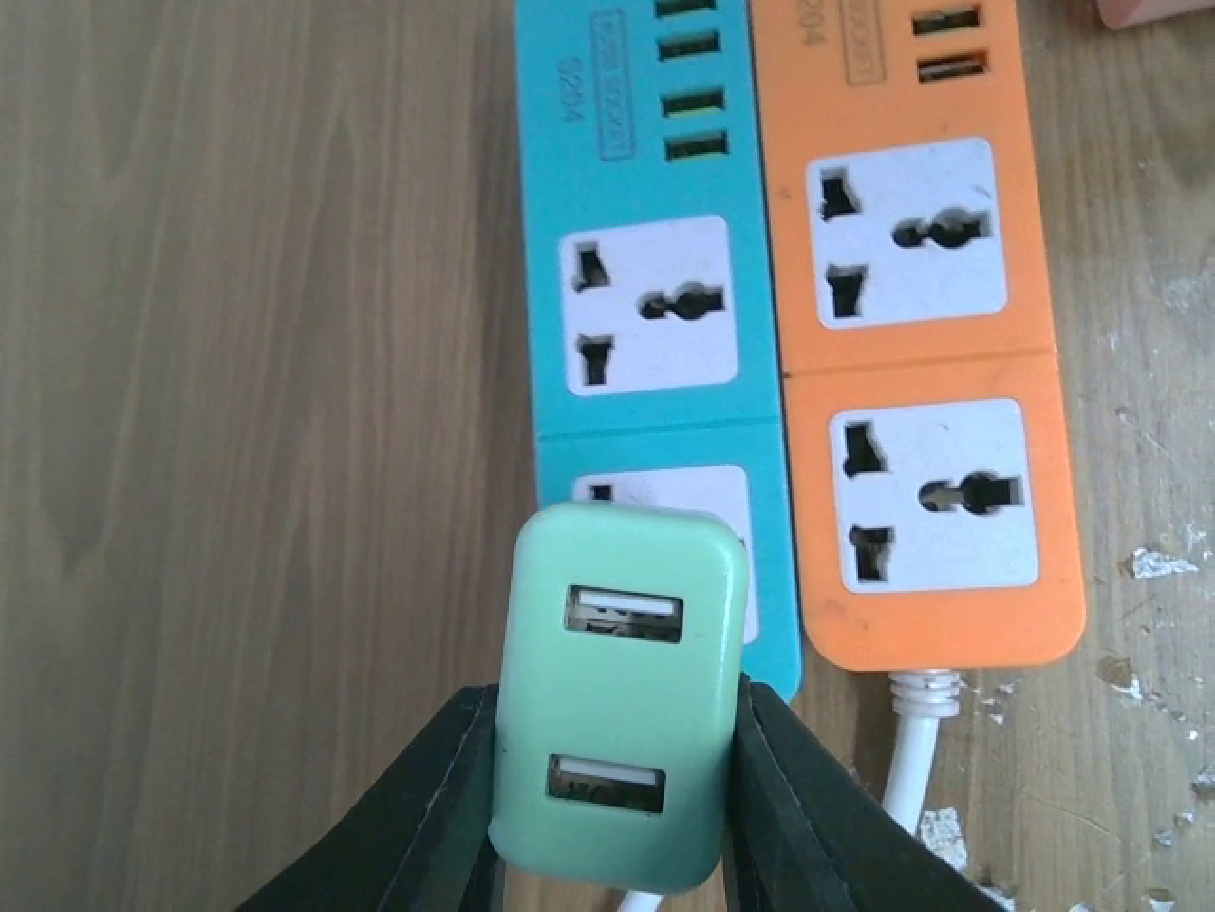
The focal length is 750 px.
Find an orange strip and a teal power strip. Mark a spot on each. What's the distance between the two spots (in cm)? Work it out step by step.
Orange strip: at (933, 475), depth ≈ 13.5 cm
Teal power strip: at (646, 173), depth ≈ 15.0 cm
Offset in the image plane ≈ 7.9 cm
Depth offset = 15.0 - 13.5 = 1.5 cm
Total distance = sqrt(offset in the image plane^2 + depth offset^2) = sqrt(7.9^2 + 1.5^2) = 8.0 cm
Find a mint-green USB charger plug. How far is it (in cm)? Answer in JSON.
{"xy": [617, 645], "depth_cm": 7.7}
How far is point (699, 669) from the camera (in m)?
0.077
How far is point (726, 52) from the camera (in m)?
0.149
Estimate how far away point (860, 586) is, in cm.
13.6
